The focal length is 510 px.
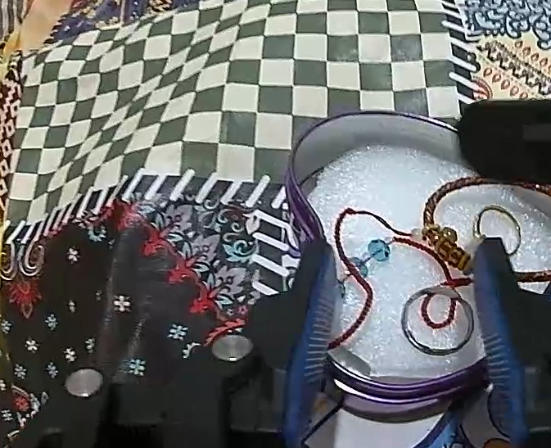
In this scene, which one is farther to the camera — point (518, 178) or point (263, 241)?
point (263, 241)

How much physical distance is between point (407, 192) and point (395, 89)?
62mm

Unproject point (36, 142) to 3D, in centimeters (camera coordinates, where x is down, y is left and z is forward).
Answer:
(-3.7, 13.3, 25.1)

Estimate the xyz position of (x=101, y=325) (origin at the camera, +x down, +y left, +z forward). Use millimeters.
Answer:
(40, 68, 183)

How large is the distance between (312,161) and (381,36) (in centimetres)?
8.3

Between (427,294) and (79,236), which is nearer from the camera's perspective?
(427,294)

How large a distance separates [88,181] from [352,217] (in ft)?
0.389

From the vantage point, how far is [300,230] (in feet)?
0.532

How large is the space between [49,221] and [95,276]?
0.159 feet

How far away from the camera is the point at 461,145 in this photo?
0.112 metres

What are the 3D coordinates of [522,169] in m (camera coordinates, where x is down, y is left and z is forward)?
(-0.011, -0.052, 0.098)

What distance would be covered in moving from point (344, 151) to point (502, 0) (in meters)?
0.134

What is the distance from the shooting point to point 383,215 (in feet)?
0.542

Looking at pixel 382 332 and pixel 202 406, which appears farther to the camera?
pixel 382 332

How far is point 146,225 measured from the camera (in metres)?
0.188

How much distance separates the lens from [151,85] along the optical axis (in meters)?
0.241

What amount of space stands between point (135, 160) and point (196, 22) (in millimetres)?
99

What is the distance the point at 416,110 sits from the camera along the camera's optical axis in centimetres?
20.4

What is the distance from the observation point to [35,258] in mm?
217

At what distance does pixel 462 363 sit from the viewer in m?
0.133

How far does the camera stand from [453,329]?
5.51 inches

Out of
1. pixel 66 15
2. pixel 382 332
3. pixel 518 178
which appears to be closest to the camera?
pixel 518 178

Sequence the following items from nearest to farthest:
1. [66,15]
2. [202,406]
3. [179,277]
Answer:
[202,406]
[179,277]
[66,15]
